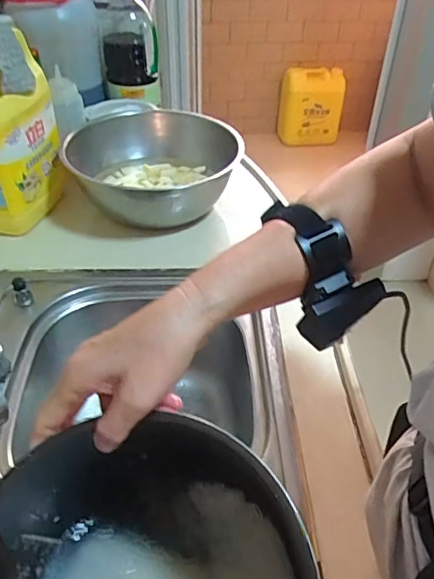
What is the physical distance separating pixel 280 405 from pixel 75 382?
31.6 cm

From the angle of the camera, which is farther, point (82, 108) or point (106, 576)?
point (82, 108)

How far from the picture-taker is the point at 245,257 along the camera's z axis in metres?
0.360

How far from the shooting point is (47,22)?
35.10 inches

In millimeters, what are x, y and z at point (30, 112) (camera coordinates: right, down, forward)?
(-263, -249, 750)

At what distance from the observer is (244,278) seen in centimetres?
35.0

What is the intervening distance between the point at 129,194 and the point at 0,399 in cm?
35.2

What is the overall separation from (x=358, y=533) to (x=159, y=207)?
0.510m

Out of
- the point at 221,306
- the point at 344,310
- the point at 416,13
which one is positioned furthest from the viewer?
the point at 416,13

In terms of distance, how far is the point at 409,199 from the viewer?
0.378 meters

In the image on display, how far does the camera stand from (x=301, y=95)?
236.4cm

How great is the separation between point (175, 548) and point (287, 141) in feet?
7.789

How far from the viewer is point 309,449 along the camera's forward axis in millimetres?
556

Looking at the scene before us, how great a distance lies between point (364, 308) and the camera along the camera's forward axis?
38.7cm

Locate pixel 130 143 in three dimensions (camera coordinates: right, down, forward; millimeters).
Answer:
(-149, -253, 912)

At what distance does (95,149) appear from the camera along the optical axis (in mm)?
898

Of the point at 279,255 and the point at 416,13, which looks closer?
the point at 279,255

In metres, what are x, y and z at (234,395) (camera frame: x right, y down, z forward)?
(0.036, 0.207, 1.012)

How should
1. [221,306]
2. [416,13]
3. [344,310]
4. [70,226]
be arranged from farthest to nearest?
1. [416,13]
2. [70,226]
3. [344,310]
4. [221,306]

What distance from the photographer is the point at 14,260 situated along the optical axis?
2.491 ft

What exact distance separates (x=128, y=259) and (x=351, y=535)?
1.575ft

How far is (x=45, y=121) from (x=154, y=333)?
0.561m

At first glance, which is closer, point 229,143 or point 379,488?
point 379,488
